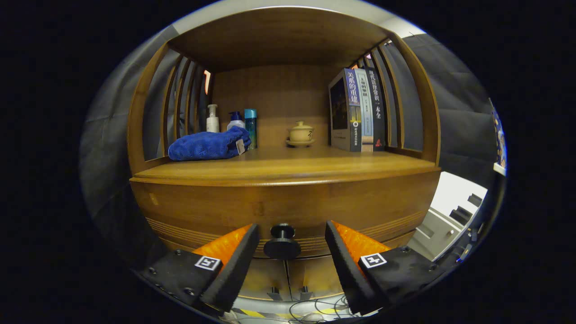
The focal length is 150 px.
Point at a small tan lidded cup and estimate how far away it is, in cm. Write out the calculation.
Location: (301, 133)
Opposite edges: (289, 133), (312, 133)
Apparent size = 312 − 289 = 23 px
Actual size ≈ 7.4 cm
Depth = focal length × actual size / apparent size = 150 × 7.4 / 23 = 48.3 cm
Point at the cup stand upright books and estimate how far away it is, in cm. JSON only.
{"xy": [358, 110], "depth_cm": 31.7}
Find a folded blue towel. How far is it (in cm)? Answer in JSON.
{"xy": [209, 145], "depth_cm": 26.6}
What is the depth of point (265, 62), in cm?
43.6
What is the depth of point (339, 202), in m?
0.156
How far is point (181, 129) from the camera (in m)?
0.329
